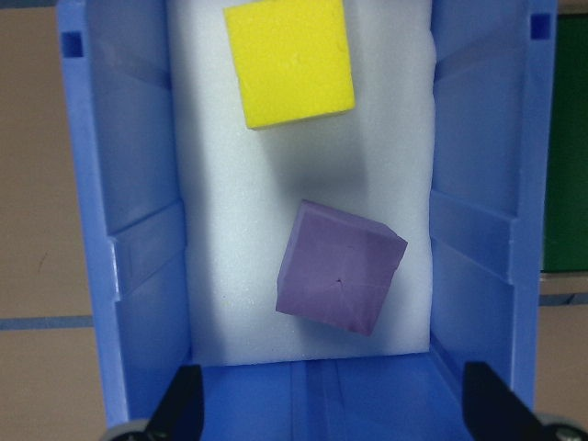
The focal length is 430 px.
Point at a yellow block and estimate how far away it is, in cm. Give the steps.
Location: (291, 61)
Endpoints: (235, 69), (348, 47)
Size in the image = √((348 - 235)² + (69 - 47)²) = 115 px
Physical size ≈ 5.9 cm
Depth = focal length · physical size / size in the image = 430 · 5.9 / 115 = 22.1 cm
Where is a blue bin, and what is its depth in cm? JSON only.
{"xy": [128, 230], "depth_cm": 20.7}
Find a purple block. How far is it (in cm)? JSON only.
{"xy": [338, 279], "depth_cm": 24.0}
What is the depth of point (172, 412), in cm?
11.3
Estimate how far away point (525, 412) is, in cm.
11.1
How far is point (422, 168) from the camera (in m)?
0.289
